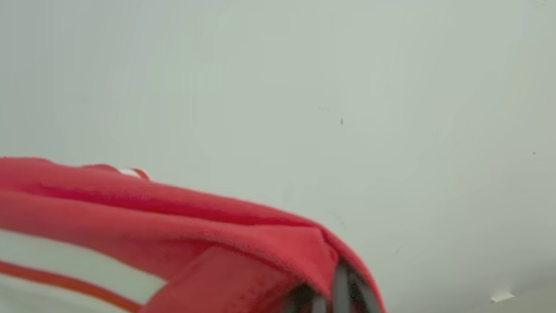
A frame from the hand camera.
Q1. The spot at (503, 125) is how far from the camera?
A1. 885 mm.

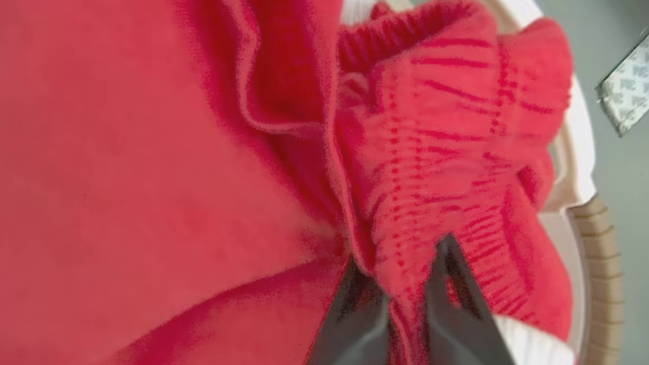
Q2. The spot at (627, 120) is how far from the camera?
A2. 345 mm.

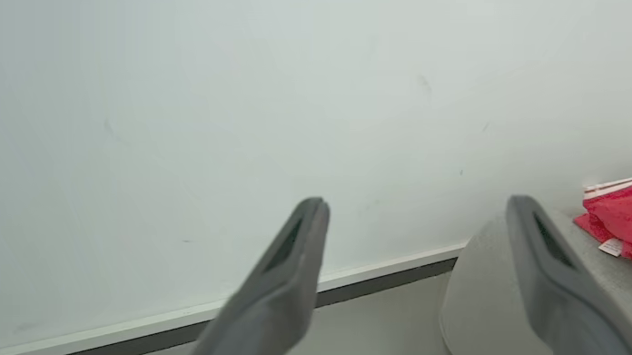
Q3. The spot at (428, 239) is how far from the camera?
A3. 882 mm.

